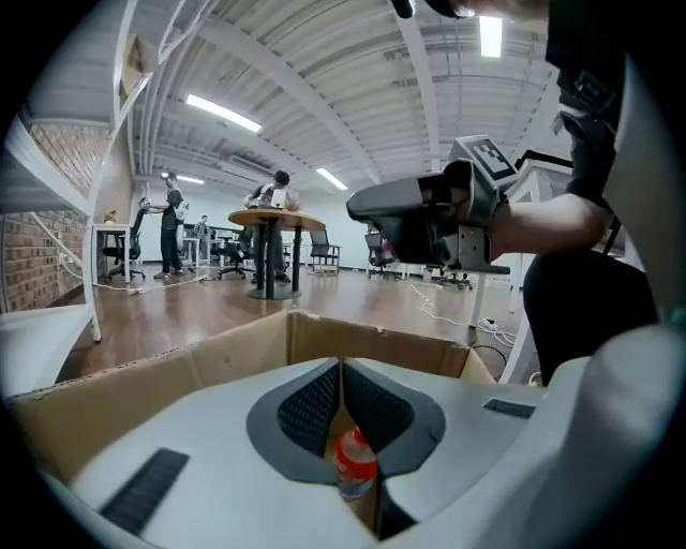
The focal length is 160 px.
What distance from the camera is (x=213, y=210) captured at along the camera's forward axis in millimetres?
4170

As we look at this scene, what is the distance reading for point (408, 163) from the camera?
11.586 feet

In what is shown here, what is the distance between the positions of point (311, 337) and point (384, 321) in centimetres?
89.0

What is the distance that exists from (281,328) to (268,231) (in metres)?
1.279

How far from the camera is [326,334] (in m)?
0.259

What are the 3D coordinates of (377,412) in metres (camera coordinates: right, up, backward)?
(0.018, -0.072, -0.067)

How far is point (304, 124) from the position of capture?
239.9cm

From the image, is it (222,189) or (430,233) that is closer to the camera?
(430,233)

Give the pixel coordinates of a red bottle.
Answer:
(354,463)

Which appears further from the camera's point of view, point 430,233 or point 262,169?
point 262,169

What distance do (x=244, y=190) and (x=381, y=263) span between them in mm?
5198

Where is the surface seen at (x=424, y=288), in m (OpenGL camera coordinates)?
(1.267, -0.255, -2.360)

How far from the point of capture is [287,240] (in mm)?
5315

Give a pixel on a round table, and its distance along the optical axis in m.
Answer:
(277,220), 1.308 m

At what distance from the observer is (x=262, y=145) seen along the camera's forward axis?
8.942 ft

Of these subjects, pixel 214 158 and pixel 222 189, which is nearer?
pixel 214 158

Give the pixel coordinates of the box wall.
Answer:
(162, 376)

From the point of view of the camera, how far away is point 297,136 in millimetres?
2734

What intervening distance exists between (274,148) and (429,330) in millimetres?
4360

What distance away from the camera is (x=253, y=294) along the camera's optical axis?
56.06 inches
